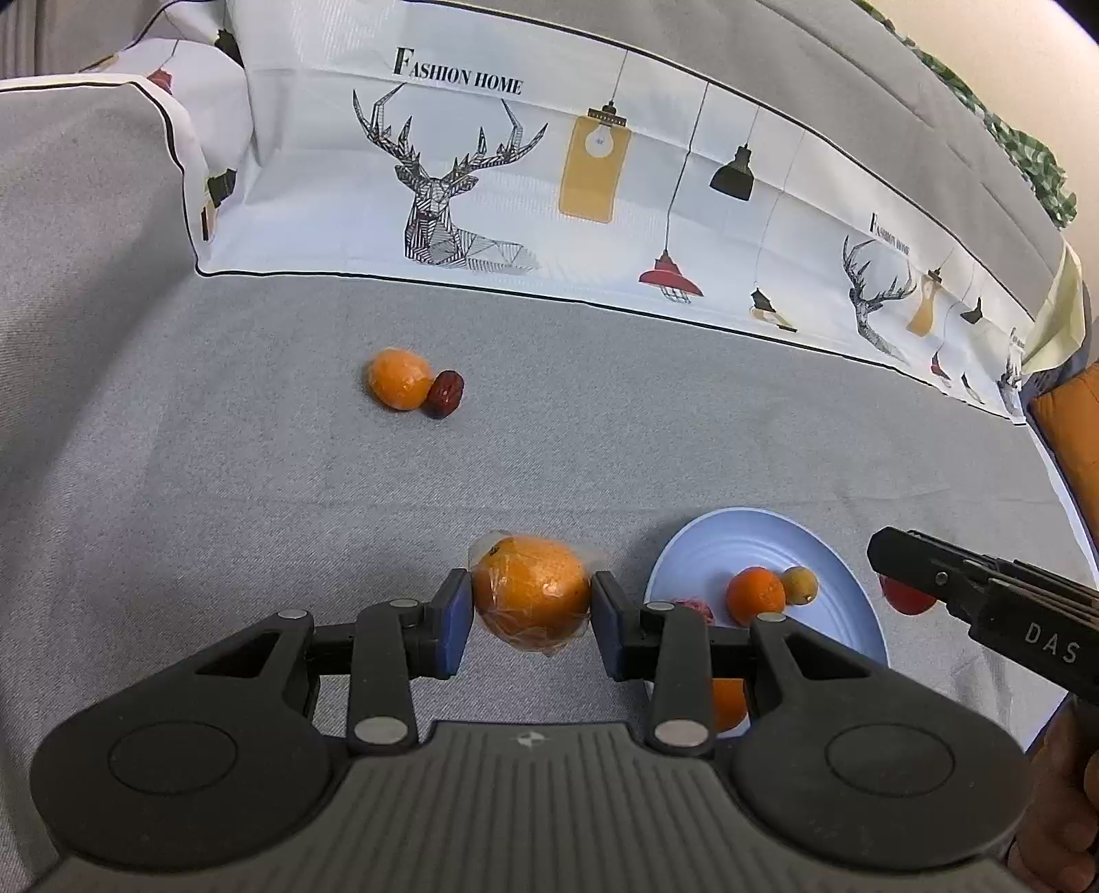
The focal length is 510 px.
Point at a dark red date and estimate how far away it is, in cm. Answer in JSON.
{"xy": [447, 393], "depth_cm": 30.7}
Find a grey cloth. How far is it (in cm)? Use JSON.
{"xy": [207, 481], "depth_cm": 23.9}
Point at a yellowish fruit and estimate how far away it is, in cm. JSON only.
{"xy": [801, 584], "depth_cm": 29.4}
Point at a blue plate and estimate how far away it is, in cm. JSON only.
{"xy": [845, 612], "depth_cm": 30.1}
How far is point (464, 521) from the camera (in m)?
0.279
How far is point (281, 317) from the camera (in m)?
0.324
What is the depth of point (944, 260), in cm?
58.5
